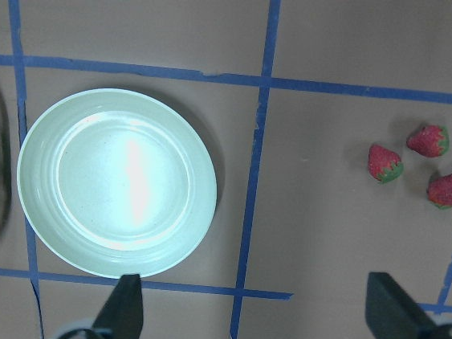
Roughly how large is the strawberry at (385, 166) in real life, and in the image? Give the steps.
True size ≈ 3.3 cm
Opposite edges: (368, 158), (400, 173)
Apparent size = √((400 - 368)² + (173 - 158)²) = 35 px
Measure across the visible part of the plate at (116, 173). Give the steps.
True size ≈ 19.6 cm
Opposite edges: (17, 187), (215, 177)
Apparent size = √((215 - 17)² + (187 - 177)²) = 198 px
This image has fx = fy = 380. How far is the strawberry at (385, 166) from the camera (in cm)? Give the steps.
Depth = focal length · true size / apparent size = 380 · 3.3 / 35 = 35.8 cm
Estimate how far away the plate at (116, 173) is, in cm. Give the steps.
Depth = focal length · true size / apparent size = 380 · 19.6 / 198 = 37.6 cm
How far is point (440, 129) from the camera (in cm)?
35.5
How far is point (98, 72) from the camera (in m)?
0.362
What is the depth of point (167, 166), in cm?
38.6
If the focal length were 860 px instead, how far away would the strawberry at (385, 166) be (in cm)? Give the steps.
Depth = focal length · true size / apparent size = 860 · 3.3 / 35 = 81.1 cm
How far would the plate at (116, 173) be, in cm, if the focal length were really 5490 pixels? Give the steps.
Depth = focal length · true size / apparent size = 5490 · 19.6 / 198 = 543.5 cm
